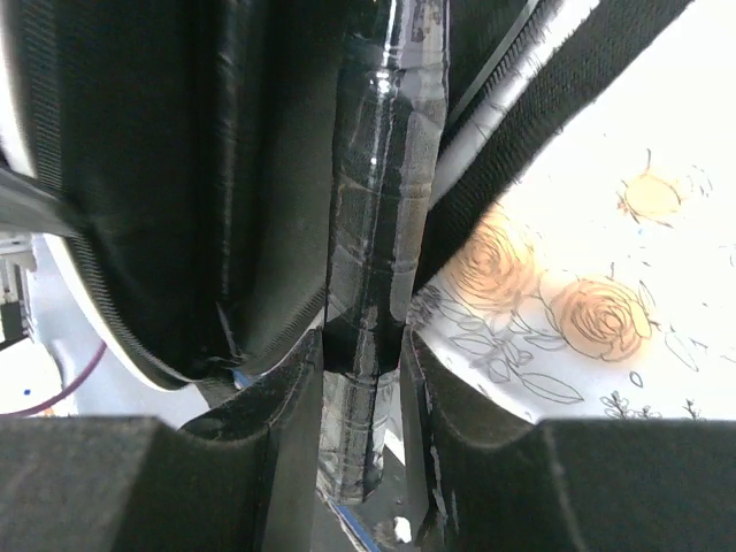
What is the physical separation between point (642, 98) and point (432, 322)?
10.1 centimetres

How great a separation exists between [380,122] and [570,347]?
0.094 metres

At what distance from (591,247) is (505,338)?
0.143 feet

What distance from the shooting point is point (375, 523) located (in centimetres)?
23.4

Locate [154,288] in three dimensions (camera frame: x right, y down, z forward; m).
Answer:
(-0.074, 0.002, 0.155)

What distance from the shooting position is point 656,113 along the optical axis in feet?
0.379

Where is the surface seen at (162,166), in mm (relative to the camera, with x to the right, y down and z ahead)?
(-63, -35, 137)

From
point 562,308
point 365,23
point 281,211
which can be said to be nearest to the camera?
point 365,23

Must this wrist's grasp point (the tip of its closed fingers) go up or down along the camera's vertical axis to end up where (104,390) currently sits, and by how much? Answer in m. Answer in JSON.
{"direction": "down", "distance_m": 0.116}

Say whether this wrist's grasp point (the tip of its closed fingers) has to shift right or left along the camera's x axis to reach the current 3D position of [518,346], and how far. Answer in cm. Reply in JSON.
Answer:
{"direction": "right", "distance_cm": 5.3}

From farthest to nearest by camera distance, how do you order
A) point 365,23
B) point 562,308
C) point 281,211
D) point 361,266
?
1. point 281,211
2. point 562,308
3. point 361,266
4. point 365,23

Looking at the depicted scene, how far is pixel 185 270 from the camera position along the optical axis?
17.0 cm

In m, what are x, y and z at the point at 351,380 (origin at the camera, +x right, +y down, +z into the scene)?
(-0.005, 0.031, 0.140)

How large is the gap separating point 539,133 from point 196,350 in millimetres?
155

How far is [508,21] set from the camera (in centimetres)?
13.4

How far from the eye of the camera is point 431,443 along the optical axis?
2.79 inches

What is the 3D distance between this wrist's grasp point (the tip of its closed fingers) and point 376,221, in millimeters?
48

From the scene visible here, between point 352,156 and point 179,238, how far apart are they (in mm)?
80

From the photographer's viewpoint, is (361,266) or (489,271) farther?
(489,271)

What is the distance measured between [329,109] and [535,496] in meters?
0.147

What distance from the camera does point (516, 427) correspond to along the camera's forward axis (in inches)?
2.80

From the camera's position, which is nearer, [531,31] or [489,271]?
[531,31]

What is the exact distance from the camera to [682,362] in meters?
0.123

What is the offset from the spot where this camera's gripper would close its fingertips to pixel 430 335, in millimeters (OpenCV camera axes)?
(26, 3, 32)

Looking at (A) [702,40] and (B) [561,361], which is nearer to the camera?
(A) [702,40]

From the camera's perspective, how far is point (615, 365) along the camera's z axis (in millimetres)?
135

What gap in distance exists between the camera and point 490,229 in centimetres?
15.4
